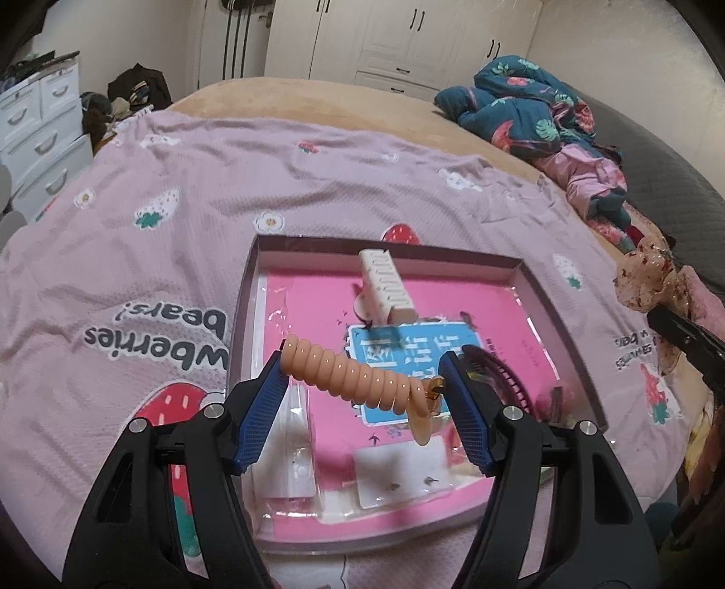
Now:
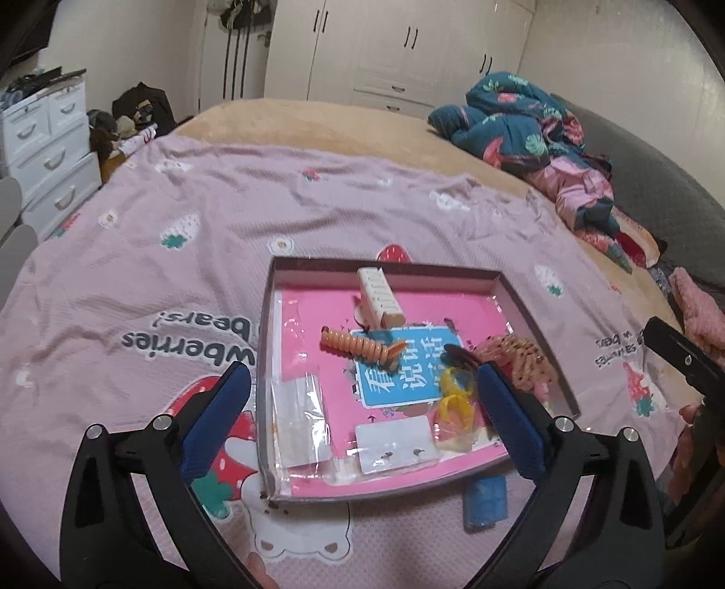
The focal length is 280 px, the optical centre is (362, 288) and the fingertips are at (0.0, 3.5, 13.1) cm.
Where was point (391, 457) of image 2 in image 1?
[397, 489]
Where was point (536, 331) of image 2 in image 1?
[560, 328]
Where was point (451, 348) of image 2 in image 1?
[470, 348]
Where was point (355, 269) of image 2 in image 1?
[357, 251]
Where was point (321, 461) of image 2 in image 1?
[306, 497]
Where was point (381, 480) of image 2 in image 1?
[383, 516]
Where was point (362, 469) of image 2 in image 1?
[361, 503]
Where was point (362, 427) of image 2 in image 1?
[361, 450]
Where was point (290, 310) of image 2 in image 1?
[276, 300]
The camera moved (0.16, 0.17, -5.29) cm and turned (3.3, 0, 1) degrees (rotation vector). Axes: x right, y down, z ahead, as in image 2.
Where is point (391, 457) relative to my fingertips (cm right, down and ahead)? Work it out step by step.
In image 1: (397, 489)
Lens distortion: too large to triangulate
Estimated depth ≈ 18.4 cm
Right of the camera ≈ 2.2 cm
Down from the camera ≈ 12.8 cm
From the fingertips = (right, down, depth) − fingertips = (2.2, 12.8, 18.4) − (0.0, 3.5, 13.1) = (2.2, 9.3, 5.3) cm
Would closing now pinch that exact spot? no
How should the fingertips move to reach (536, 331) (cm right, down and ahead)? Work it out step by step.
In image 1: (560, 328)
Lens distortion: too large to triangulate
Estimated depth ≈ 29.2 cm
Right of the camera ≈ 21.3 cm
Down from the camera ≈ 5.2 cm
From the fingertips = (right, down, depth) − fingertips = (21.3, 5.2, 29.2) − (0.0, 3.5, 13.1) = (21.3, 1.7, 16.1) cm
Would closing now pinch that exact spot? no
